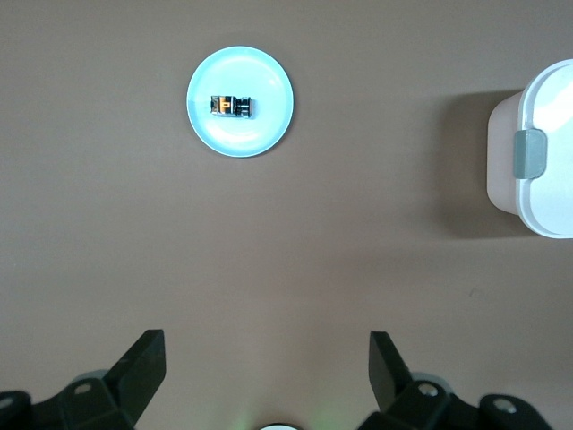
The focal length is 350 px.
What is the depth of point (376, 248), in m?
0.641
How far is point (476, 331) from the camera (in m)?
0.658
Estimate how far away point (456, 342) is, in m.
0.663
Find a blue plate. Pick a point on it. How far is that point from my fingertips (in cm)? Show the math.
Where the fingertips would meet: pixel (267, 350), depth ≈ 16.4 cm
Blue plate: pixel (237, 71), depth ≈ 59.6 cm
Forward = object depth - fingertip depth = 59.6 - 16.4 = 43.2 cm
Right of the fingertips ≈ -7.9 cm
Down from the fingertips ≈ -31.6 cm
Distance = sqrt(forward^2 + right^2 + down^2) = sqrt(43.2^2 + (-7.9)^2 + (-31.6)^2) = 54.1 cm
